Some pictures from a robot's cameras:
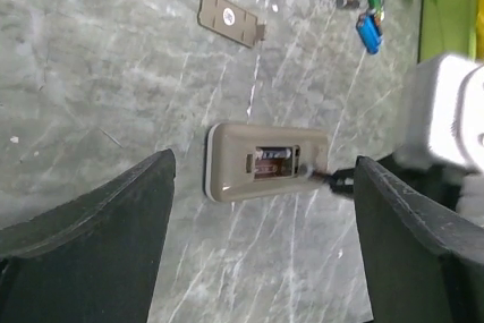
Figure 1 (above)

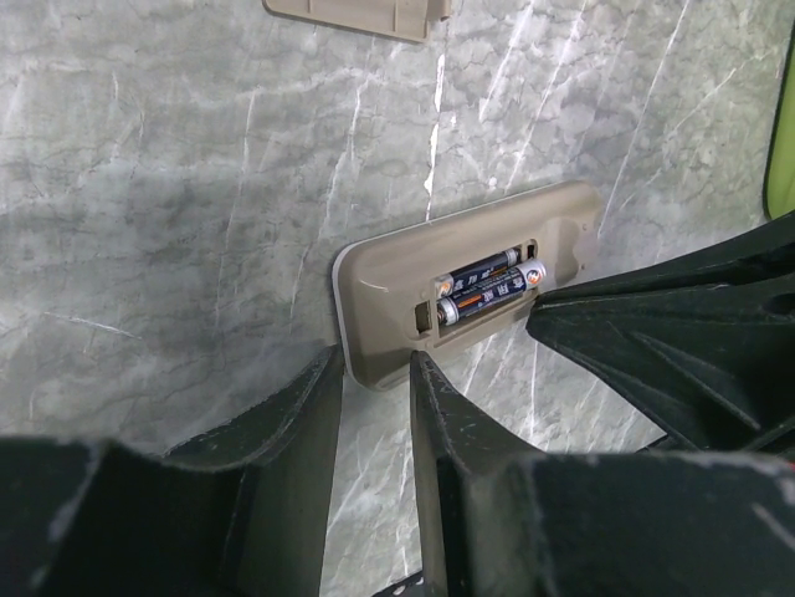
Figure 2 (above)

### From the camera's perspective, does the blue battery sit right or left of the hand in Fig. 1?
right

